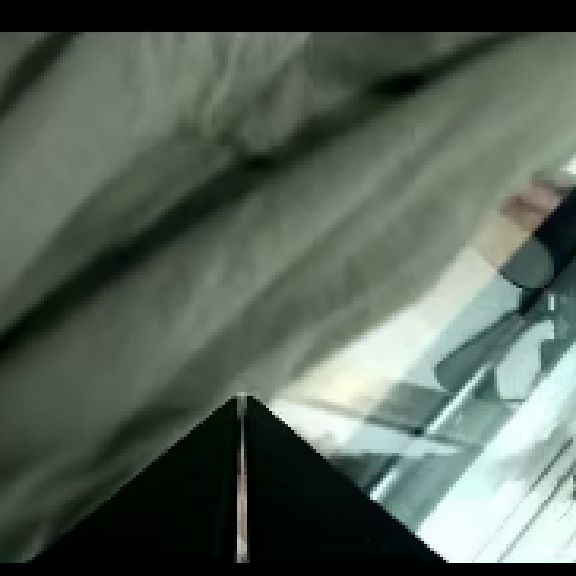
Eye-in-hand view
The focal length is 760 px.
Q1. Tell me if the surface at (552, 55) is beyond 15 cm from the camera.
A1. yes

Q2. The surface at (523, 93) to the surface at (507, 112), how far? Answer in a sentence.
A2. Going straight from the surface at (523, 93) to the surface at (507, 112) covers 1.0 cm.

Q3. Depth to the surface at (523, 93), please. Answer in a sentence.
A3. In this image, the depth of the surface at (523, 93) is roughly 31.6 cm.

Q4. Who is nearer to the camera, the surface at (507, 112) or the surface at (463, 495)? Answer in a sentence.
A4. Of the surface at (507, 112) and the surface at (463, 495), the one in front from the camera's view is the surface at (507, 112).

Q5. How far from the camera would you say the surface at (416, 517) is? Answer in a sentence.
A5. In this image, the depth of the surface at (416, 517) is roughly 37.8 cm.

